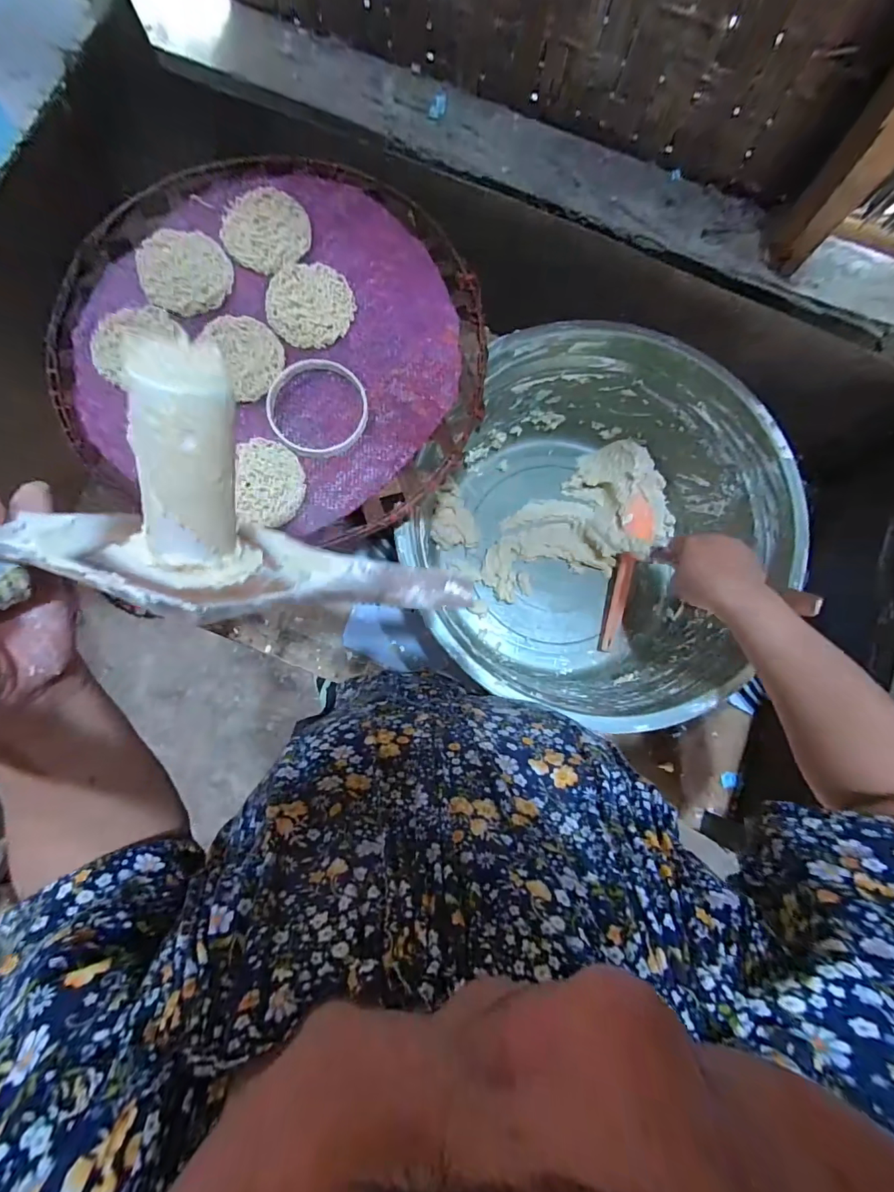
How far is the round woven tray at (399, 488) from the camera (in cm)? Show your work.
Edge pixels: (44, 351), (487, 351)
Physical size ≈ 40.7 cm
Size in the image = 487 - 44 = 443 px
Focal length ≈ 460 px
Distance from the camera = focal length * physical size / size in the image = 460 * 40.7 / 443 = 42.3 cm
